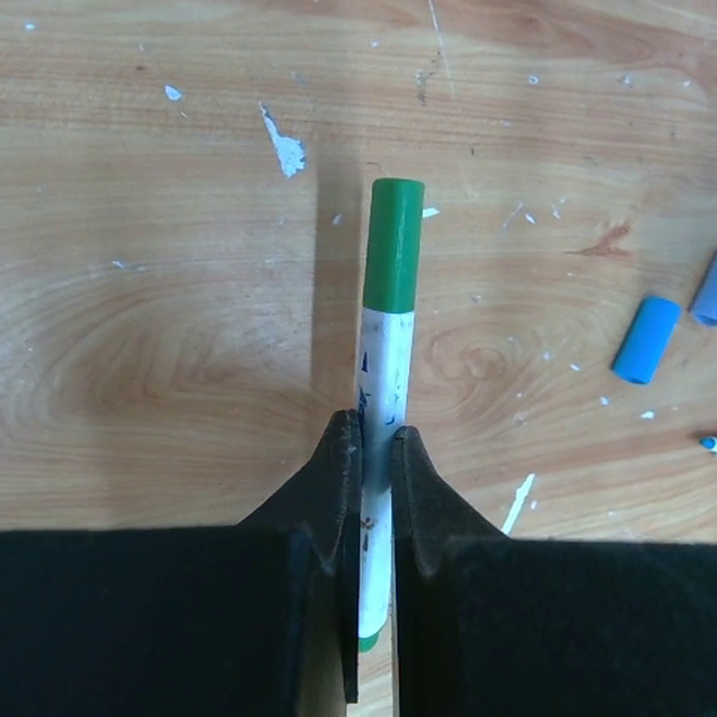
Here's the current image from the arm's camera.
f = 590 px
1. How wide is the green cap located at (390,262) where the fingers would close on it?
~0.5 in
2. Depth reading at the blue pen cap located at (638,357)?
~8.0 in
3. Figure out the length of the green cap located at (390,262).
~1.2 in
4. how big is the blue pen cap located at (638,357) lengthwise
~1.2 in
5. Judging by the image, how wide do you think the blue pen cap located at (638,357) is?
~0.5 in
